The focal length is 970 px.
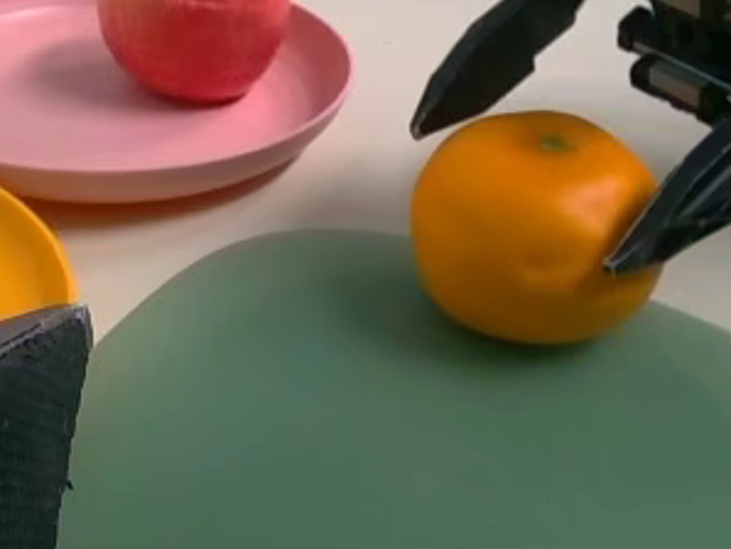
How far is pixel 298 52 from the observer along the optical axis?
41.8cm

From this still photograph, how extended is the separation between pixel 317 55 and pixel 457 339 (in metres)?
0.18

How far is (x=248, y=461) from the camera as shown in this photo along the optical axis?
237 millimetres

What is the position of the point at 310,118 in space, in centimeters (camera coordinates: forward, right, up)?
(37.6, -2.2, 6.1)

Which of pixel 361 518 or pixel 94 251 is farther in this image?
pixel 94 251

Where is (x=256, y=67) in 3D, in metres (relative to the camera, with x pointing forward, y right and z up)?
(0.383, -0.044, 0.083)

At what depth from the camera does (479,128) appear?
275mm

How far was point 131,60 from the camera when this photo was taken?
374 millimetres

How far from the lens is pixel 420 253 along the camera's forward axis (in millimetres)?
275

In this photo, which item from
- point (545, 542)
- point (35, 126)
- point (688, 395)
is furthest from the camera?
point (35, 126)

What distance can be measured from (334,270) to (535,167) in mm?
78

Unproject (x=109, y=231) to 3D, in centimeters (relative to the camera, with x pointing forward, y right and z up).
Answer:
(31.6, -8.4, 1.4)

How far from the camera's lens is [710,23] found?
0.27 m

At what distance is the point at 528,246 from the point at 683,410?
0.06 m

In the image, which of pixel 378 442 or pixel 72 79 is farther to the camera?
pixel 72 79

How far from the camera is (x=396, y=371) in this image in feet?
0.88

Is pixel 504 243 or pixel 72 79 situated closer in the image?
pixel 504 243

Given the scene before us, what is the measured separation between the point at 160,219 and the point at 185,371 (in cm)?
8.0

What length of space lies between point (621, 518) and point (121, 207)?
0.19m

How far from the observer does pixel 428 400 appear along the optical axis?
26.0 cm

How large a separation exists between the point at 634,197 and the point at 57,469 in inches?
7.89

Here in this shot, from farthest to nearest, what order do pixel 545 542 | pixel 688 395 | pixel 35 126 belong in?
pixel 35 126 > pixel 688 395 > pixel 545 542

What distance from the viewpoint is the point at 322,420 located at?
25.1 cm
